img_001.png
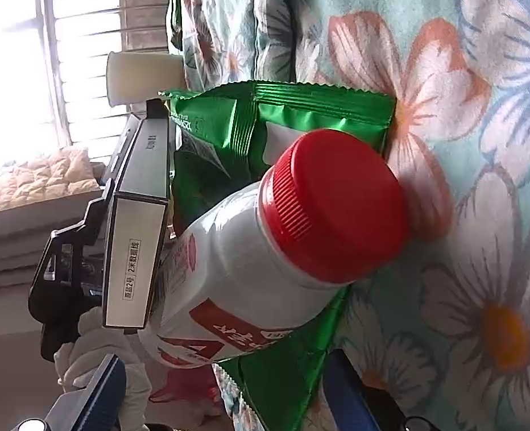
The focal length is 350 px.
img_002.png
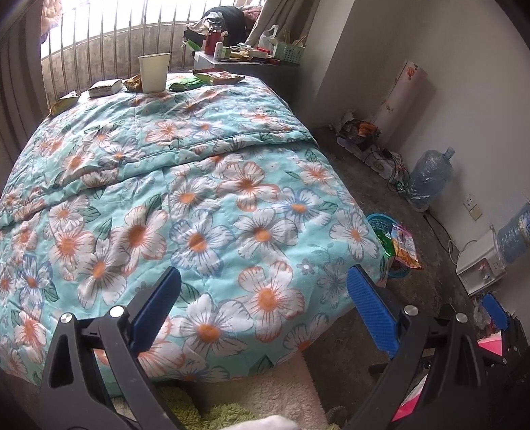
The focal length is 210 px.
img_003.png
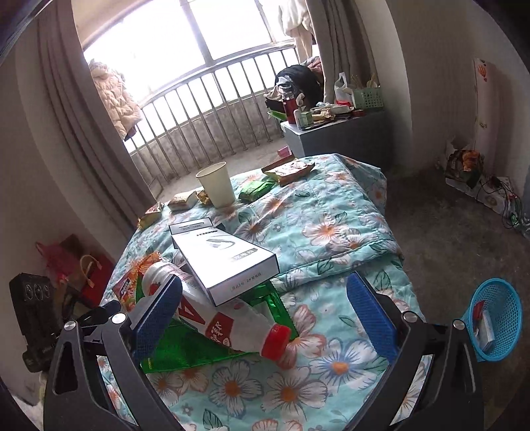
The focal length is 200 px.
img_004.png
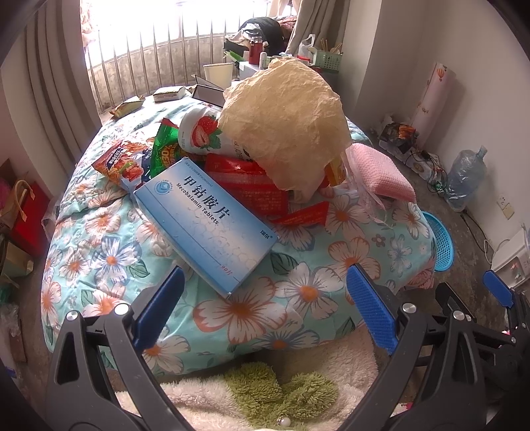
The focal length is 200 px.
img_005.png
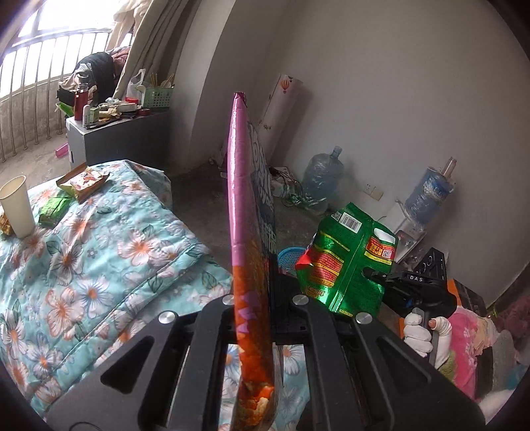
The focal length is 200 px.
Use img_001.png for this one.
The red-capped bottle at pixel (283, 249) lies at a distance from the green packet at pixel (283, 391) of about 0.133m.
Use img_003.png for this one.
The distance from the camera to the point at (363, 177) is 0.493m.
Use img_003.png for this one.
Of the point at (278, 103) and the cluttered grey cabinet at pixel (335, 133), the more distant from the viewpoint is the point at (278, 103).
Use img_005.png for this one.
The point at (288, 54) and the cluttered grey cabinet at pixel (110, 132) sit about 1.349m from each other.
